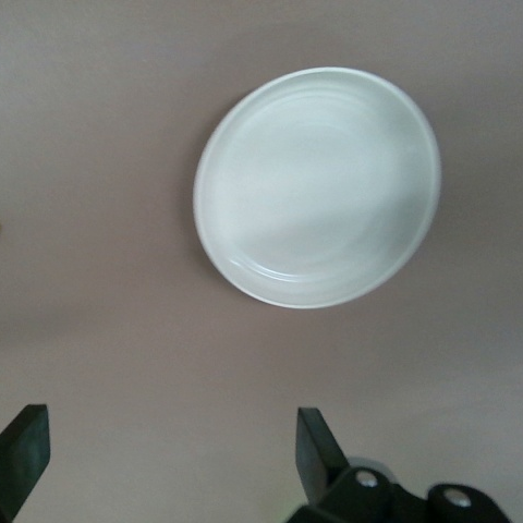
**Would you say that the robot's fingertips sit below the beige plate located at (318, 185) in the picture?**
yep

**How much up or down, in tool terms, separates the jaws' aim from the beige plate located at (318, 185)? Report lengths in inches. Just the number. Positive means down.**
-4.0

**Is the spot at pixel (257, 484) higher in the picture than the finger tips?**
nope

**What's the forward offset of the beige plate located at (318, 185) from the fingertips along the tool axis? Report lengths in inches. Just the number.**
8.1

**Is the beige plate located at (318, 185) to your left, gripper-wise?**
nope

